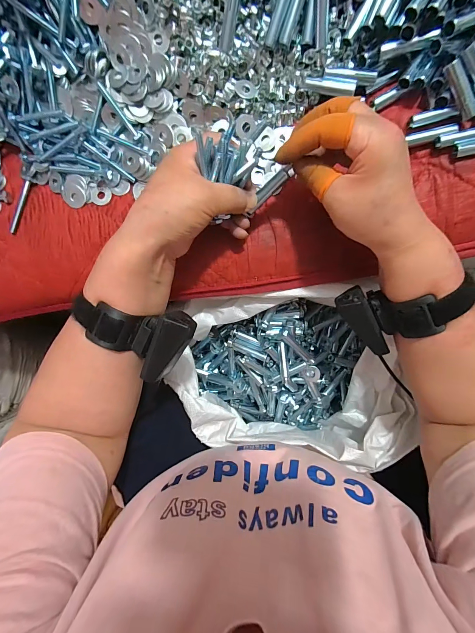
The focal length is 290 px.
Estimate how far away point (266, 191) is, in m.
0.27
